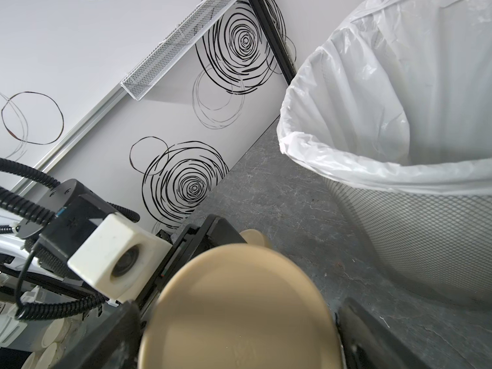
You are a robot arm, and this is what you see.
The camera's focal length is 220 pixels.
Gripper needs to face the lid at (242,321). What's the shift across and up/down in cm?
Right: 0.1 centimetres, then down: 0.3 centimetres.
